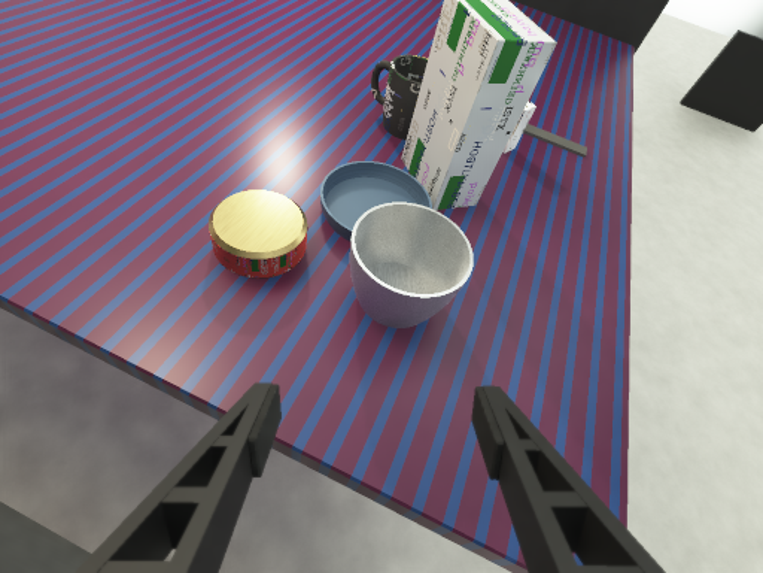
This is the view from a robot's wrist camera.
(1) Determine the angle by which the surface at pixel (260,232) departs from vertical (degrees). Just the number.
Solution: 90
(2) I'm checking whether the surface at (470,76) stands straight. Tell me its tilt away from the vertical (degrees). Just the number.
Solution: 0
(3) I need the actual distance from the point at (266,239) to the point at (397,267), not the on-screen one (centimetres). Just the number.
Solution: 12.6
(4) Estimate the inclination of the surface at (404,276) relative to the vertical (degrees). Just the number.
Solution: 90
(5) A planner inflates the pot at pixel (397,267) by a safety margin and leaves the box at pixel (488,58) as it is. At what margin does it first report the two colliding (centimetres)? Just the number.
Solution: 8.1
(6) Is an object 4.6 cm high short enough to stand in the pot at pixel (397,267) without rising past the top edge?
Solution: Yep.
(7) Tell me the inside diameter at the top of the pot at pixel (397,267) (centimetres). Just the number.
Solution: 9.6
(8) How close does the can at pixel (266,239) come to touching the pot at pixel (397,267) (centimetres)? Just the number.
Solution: 4.7
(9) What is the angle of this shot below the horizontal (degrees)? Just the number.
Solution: 52
